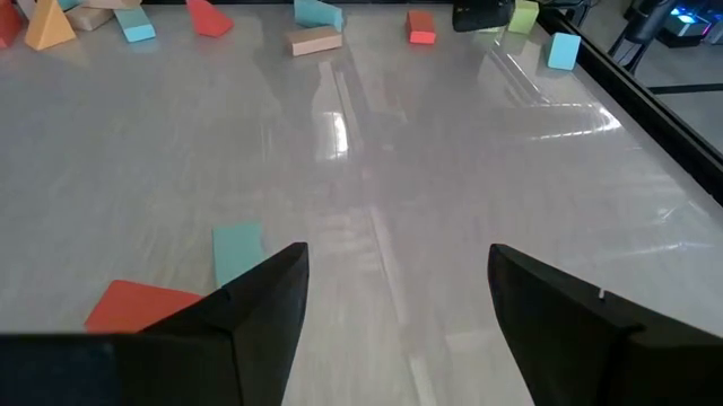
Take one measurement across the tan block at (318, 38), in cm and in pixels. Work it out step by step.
Actual size ~ 6.2 cm
Edges: (290, 44), (341, 34)
Size in pixels = sqrt((341 - 290)**2 + (44 - 34)**2) = 52 px
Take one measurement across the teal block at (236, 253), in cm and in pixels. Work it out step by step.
Actual size ~ 3.1 cm
Edges: (213, 257), (264, 250)
Size in pixels = sqrt((264 - 213)**2 + (257 - 250)**2) = 51 px
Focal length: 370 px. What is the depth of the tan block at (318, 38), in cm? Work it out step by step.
Depth = focal length * actual size / size in pixels = 370 * 6.2 / 52 = 44.1 cm
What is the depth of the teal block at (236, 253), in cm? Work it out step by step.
Depth = focal length * actual size / size in pixels = 370 * 3.1 / 51 = 22.5 cm
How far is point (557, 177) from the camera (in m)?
0.32
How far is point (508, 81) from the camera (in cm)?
41.1
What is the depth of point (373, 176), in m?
0.30
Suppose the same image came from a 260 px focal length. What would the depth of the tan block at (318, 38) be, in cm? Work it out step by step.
Depth = focal length * actual size / size in pixels = 260 * 6.2 / 52 = 31.0 cm
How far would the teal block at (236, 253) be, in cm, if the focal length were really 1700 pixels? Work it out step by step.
Depth = focal length * actual size / size in pixels = 1700 * 3.1 / 51 = 103.3 cm
